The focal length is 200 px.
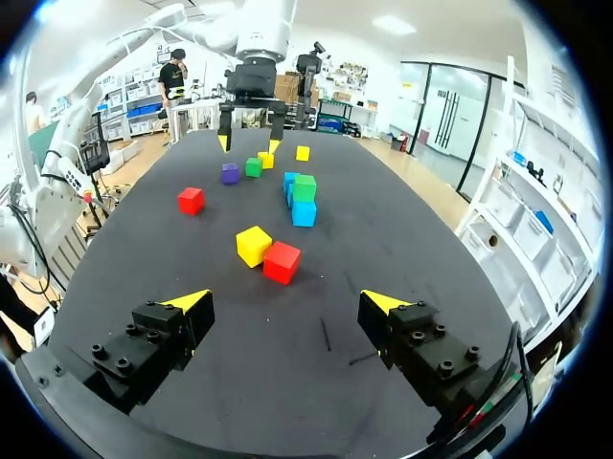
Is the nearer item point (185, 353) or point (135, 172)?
point (185, 353)

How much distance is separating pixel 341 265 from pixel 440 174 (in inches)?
163.27

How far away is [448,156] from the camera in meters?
2.903

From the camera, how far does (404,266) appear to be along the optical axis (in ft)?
0.825

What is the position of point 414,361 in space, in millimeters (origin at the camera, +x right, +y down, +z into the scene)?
(41, 47, 47)

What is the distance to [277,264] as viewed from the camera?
0.199 meters

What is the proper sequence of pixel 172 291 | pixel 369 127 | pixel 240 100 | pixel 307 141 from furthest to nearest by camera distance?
pixel 369 127
pixel 307 141
pixel 240 100
pixel 172 291

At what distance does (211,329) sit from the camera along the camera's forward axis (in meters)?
0.159

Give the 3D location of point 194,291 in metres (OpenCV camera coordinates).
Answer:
(-0.105, 0.073, 0.189)

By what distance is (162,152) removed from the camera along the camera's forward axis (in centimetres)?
251.3

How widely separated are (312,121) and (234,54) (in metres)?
3.653

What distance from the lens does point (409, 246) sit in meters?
0.286

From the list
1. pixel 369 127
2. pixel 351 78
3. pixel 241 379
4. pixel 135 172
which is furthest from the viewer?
pixel 369 127

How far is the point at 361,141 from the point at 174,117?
11.724 feet

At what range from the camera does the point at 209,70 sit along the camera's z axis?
298.2 cm

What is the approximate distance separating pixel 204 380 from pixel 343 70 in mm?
5019

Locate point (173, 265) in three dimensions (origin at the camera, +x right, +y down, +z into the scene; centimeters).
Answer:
(-14.4, 5.1, 21.0)

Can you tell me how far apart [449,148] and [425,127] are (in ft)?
2.726

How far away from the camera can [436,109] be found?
115.21 inches

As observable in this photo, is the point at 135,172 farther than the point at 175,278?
Yes

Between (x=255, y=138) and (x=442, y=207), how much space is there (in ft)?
8.201

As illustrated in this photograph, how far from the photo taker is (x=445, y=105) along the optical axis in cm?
263.8
